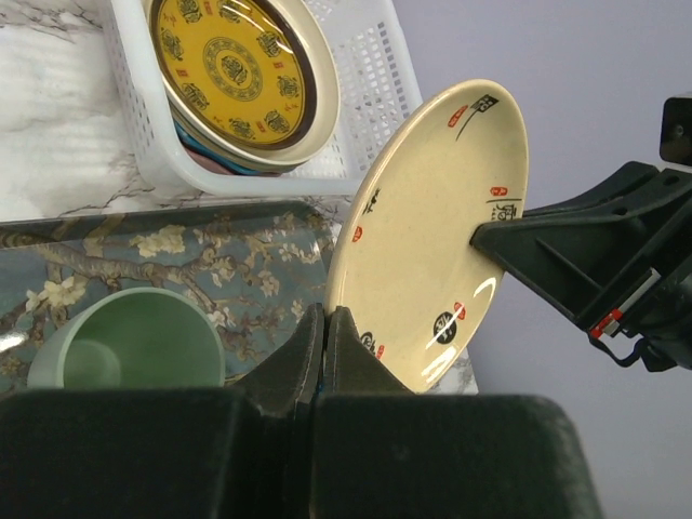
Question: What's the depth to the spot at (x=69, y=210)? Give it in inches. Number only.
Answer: 11.3

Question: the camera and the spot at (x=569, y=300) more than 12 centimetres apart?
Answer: yep

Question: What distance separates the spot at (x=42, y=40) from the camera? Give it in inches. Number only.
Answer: 11.8

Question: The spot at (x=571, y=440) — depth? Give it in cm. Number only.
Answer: 3.2

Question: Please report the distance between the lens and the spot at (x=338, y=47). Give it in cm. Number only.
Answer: 52.6

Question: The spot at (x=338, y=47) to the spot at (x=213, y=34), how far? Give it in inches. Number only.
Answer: 8.8

